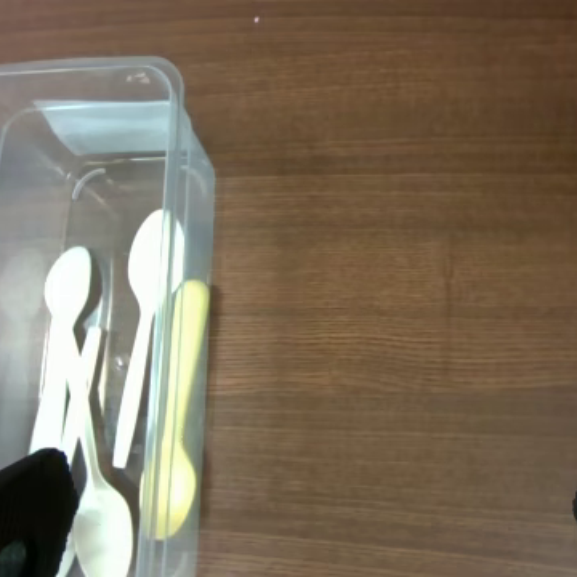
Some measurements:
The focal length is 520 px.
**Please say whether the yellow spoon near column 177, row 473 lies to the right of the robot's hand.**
no

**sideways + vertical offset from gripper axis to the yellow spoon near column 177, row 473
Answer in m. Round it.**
0.09 m to the left, 0.16 m down

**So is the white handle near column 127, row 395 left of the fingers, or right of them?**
left

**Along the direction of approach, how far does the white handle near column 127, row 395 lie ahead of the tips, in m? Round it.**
approx. 0.21 m

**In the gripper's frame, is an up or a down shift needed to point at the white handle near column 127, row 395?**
down

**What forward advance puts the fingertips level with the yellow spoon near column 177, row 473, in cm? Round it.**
approx. 17 cm

